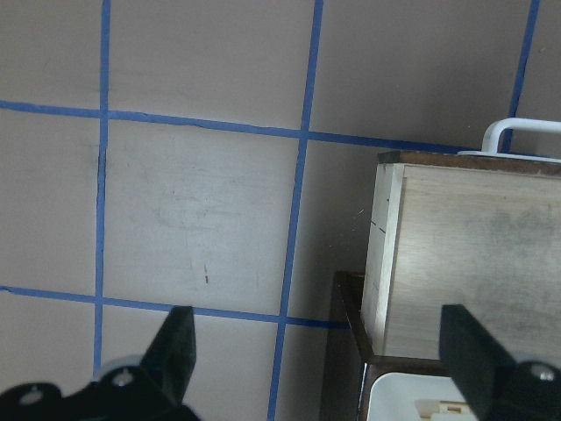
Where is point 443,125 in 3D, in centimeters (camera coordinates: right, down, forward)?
(18.4, -9.8, 48.2)

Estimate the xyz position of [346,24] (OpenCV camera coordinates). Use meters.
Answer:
(0.067, -0.210, 0.464)

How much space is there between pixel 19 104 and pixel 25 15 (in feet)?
0.334

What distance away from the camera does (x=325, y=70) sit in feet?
1.552

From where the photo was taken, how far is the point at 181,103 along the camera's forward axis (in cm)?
48.3

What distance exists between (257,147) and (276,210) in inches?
3.15

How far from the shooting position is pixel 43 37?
47.2 centimetres

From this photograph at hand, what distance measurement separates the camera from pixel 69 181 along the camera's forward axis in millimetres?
502

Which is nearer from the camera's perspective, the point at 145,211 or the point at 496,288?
the point at 496,288

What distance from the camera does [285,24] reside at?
18.30 inches

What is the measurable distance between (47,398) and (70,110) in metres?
0.472

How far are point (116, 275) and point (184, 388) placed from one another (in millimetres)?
434

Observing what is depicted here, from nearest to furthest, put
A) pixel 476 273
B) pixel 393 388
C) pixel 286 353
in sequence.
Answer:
1. pixel 393 388
2. pixel 476 273
3. pixel 286 353

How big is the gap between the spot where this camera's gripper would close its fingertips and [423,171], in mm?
247

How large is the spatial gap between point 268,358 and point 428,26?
1.473 feet

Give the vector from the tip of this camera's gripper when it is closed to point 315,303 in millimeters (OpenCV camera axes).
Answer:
(24, 82, 365)

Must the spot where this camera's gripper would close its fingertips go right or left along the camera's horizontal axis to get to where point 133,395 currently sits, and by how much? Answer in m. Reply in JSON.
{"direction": "left", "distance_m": 0.046}

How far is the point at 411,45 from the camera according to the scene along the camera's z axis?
467mm

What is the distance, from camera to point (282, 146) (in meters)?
0.490

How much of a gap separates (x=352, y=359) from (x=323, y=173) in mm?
221

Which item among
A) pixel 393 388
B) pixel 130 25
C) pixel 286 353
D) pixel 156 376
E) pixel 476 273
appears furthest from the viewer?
pixel 286 353

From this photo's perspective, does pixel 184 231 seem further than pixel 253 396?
No

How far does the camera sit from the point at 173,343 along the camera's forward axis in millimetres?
119

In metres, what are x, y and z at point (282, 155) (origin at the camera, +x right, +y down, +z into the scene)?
(-0.006, -0.064, 0.492)

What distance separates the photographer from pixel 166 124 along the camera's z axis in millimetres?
487

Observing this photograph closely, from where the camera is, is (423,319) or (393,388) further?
(423,319)

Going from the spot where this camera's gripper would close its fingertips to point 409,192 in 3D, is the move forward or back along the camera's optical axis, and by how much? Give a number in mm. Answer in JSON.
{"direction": "forward", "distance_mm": 216}
